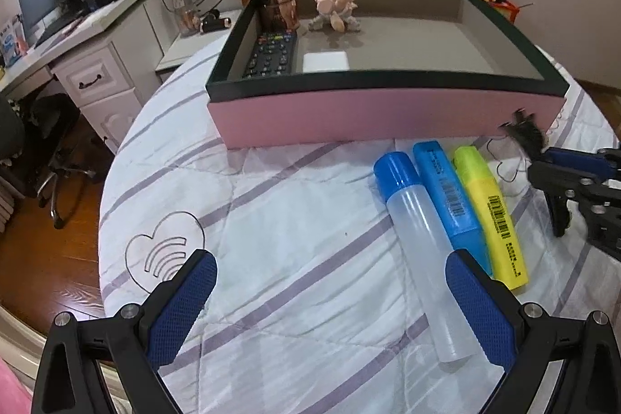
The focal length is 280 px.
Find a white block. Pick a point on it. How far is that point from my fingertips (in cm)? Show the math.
Where the fingertips would meet: at (328, 244), depth ~ 13.1 cm
White block: at (326, 62), depth ~ 21.8 cm
Forward = object depth - fingertip depth = 21.8 - 13.1 = 8.7 cm
Right of the fingertips ~ -0.1 cm
Down from the fingertips ~ -12.5 cm
Total distance = sqrt(forward**2 + right**2 + down**2) = sqrt(8.7**2 + (-0.1)**2 + (-12.5)**2) = 15.2 cm
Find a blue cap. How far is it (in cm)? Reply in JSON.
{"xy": [398, 174], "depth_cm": 16.2}
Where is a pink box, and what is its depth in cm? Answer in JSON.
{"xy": [381, 118], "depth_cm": 18.6}
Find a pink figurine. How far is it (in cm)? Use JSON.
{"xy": [336, 10], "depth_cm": 25.9}
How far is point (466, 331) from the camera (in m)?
0.112
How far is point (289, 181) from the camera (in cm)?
18.2
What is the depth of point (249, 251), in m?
0.153
